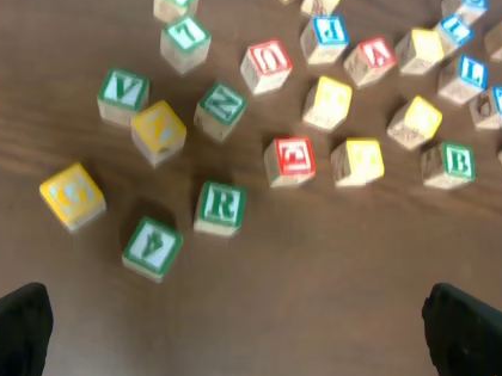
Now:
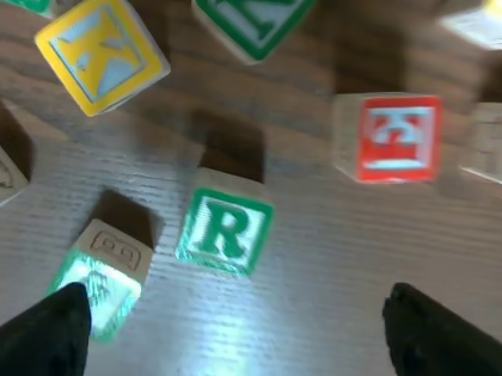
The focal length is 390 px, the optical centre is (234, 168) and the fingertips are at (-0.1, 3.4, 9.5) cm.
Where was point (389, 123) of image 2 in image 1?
[289, 149]
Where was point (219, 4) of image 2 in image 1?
[209, 105]
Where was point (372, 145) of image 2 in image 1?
[284, 159]
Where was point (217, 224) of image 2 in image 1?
[218, 200]
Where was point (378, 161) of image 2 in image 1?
[289, 166]
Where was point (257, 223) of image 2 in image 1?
[238, 198]
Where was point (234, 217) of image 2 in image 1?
[226, 196]
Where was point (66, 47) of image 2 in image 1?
[145, 124]
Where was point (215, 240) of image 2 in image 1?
[218, 209]
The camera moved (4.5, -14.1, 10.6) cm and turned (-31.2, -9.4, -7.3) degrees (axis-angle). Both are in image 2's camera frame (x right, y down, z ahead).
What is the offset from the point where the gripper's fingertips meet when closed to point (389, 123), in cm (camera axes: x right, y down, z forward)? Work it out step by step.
Match in image 1: (289, 149)
Lens distortion: small
With the camera's turn undone = (289, 149) rotated by (31.2, 9.4, 7.3) degrees = (395, -87)
Shift in y = -87 − 123 = -210 px
Pixels from centre = -87 − 168 = -255 px
Depth = (focal length × move down − pixels from centre × move ahead) ÷ shift = (390 × (-14.1) − (-255) × 10.6) ÷ (-210) = (-5499 − (-2703)) ÷ (-210) = -2796 ÷ (-210) = 13.3 cm
Right of the camera = (x − centre x) × depth ÷ focal length = (389 − 234) × 13.3 ÷ 390 = 5.3 cm
Down from the camera = (y − centre y) × depth ÷ focal length = (123 − 168) × 13.3 ÷ 390 = -1.5 cm
Offset = (right, down, depth) − fingertips = (5.3, -1.5, 13.3) − (-0.1, 3.4, 9.5) = (5.4, -4.9, 3.8) cm
If I closed now, would that point be between the fingertips? no
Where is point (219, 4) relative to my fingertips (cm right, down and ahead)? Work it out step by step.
Match in image 1: (209, 105)
Lens distortion: small
With the camera's turn undone = (209, 105) rotated by (31.2, 9.4, 7.3) degrees = (304, -164)
Shift in y = -164 − 4 = -168 px
Pixels from centre = -164 − 168 = -332 px
Depth = (focal length × move down − pixels from centre × move ahead) ÷ shift = (390 × (-14.1) − (-332) × 10.6) ÷ (-168) = (-5499 − (-3519.2)) ÷ (-168) = -1979.8 ÷ (-168) = 11.8 cm
Right of the camera = (x − centre x) × depth ÷ focal length = (219 − 234) × 11.8 ÷ 390 = -0.5 cm
Down from the camera = (y − centre y) × depth ÷ focal length = (4 − 168) × 11.8 ÷ 390 = -5.0 cm
Offset = (right, down, depth) − fingertips = (-0.5, -5.0, 11.8) − (-0.1, 3.4, 9.5) = (-0.4, -8.4, 2.3) cm
If I closed now, would that point be between the fingertips? no
